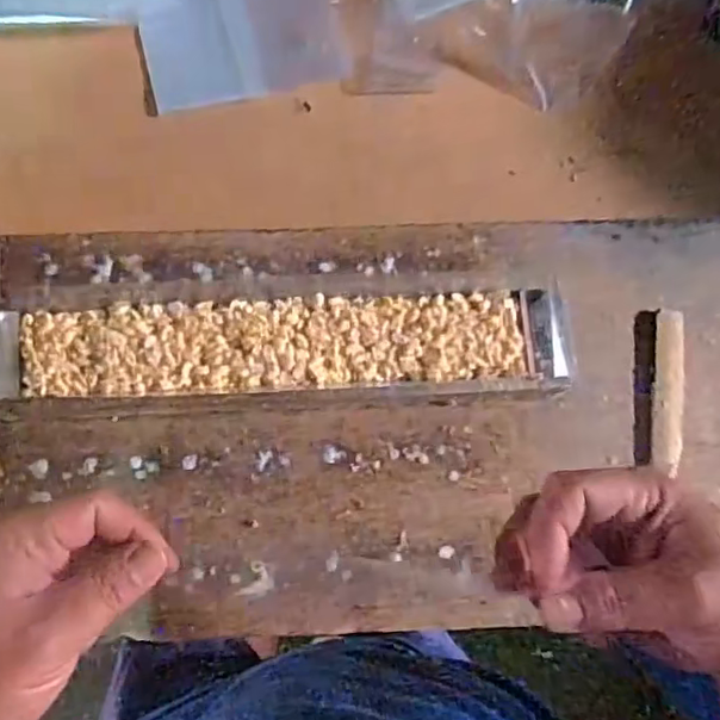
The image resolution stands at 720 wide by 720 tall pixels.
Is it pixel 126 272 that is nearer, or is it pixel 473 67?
pixel 126 272

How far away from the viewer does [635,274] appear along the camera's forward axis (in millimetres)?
592

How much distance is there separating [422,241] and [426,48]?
20.0 cm

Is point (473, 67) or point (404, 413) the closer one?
point (404, 413)

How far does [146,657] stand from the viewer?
472 millimetres

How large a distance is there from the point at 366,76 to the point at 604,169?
0.23m

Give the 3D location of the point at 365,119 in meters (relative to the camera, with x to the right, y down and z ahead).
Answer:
(-0.001, -0.217, 0.637)

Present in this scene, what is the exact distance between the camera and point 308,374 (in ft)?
1.66

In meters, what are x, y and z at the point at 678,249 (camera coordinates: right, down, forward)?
(0.247, -0.087, 0.595)

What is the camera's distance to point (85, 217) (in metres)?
0.55

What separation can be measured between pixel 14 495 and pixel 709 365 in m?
0.55

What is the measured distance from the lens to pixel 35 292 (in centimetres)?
51.1

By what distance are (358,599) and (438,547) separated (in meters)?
0.07

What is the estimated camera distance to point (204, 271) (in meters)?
0.55

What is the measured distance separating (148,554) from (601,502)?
0.20 meters

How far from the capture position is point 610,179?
65.6 cm

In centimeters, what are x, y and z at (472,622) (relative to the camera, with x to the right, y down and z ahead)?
(7.7, 19.3, 51.9)

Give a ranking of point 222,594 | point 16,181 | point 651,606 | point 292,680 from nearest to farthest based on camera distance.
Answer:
point 651,606
point 292,680
point 222,594
point 16,181

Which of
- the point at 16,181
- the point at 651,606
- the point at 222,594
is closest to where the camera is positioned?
the point at 651,606

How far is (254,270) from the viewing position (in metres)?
0.56

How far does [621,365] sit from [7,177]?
525mm

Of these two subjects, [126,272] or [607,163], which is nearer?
[126,272]

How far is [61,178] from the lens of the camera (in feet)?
1.82
